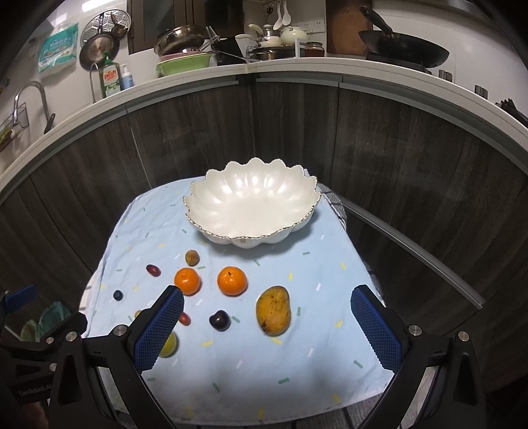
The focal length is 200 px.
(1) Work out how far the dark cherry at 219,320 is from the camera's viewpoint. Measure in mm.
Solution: Roughly 261 millimeters from the viewpoint.
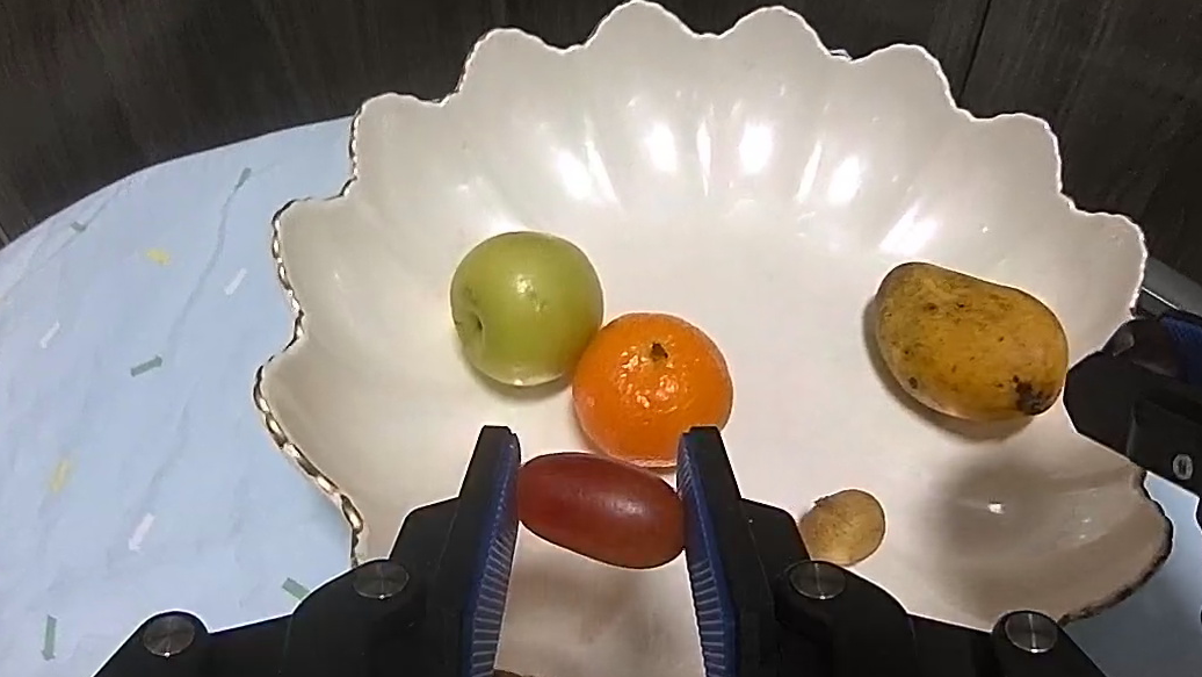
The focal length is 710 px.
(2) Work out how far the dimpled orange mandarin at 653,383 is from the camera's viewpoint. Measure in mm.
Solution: Roughly 197 millimeters from the viewpoint.
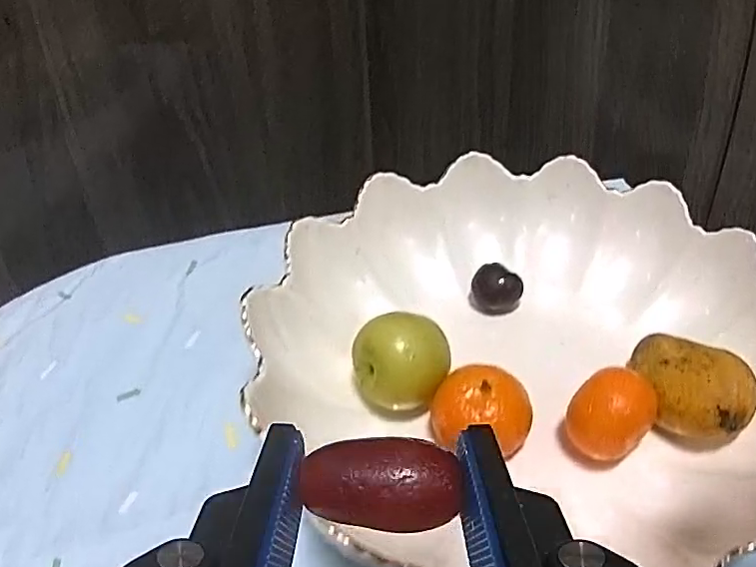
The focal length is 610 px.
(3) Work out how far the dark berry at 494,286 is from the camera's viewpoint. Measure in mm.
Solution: Roughly 349 millimeters from the viewpoint.
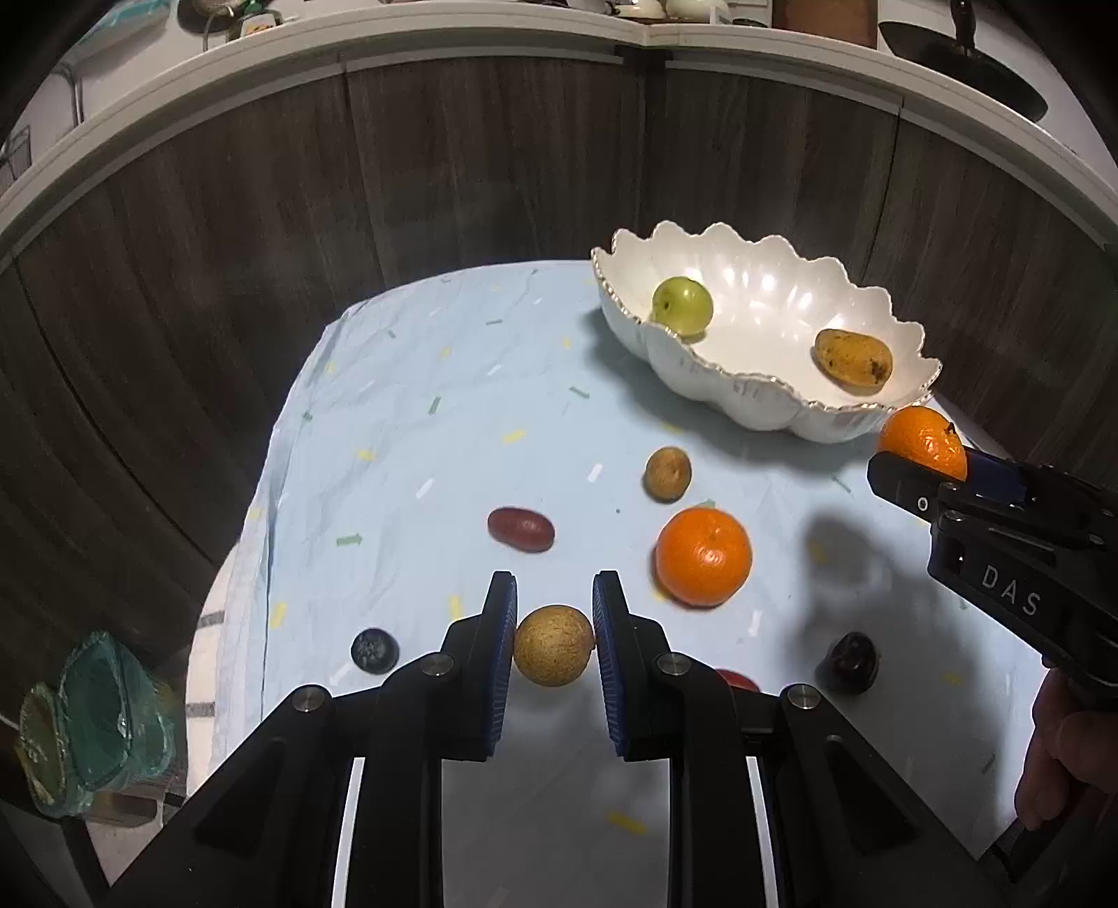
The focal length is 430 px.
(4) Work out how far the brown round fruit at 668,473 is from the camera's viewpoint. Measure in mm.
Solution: Roughly 218 millimeters from the viewpoint.
